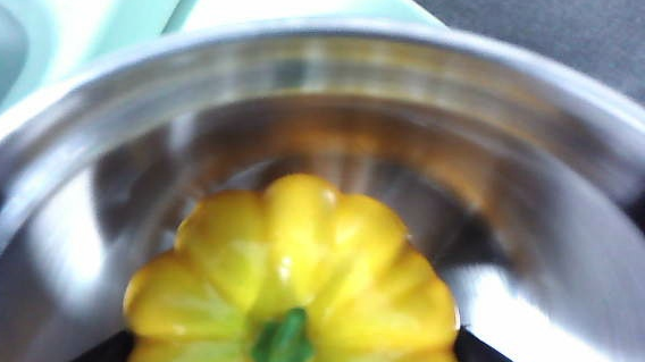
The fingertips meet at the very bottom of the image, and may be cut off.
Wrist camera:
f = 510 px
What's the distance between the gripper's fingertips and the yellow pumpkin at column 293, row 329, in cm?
That's about 2.3 cm.
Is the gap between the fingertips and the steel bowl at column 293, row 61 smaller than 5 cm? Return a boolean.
false
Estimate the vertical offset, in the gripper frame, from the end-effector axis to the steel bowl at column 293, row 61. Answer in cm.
It's 6.4 cm up in the gripper's frame.
